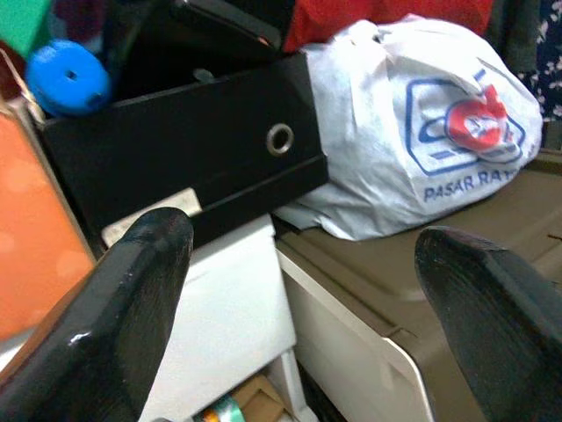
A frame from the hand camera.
Input: Checking: how far is the black file box at (202,167) from my camera right now, in cm? Answer in a sentence.
Output: The depth of the black file box at (202,167) is 29.1 centimetres.
Input: How far would I have to move to get from the spot at pixel (329,77) to the spot at pixel (417,76) in a straight line, in cm? Answer in a sentence.
Output: The spot at pixel (417,76) lies at a distance from the spot at pixel (329,77) of about 9.0 centimetres.
Input: Report the point-to-point distance between the black file box at (202,167) and the spot at pixel (157,298). In cm, please. Answer in a sentence.
Output: The 3D distance between the black file box at (202,167) and the spot at pixel (157,298) comes to 22.7 centimetres.
Input: Estimate depth: the spot at pixel (453,21). In cm, please. Answer in a sentence.
Output: The depth of the spot at pixel (453,21) is 47.1 centimetres.
Input: i need the depth for the spot at pixel (433,360)
In cm, please. Answer in a sentence.
Output: The spot at pixel (433,360) is at a depth of 24.2 centimetres.
Input: Q: distance between the spot at pixel (93,62) and the spot at pixel (128,182), in cm? Answer in a sentence.
Output: The spot at pixel (128,182) lies at a distance from the spot at pixel (93,62) of about 8.2 centimetres.
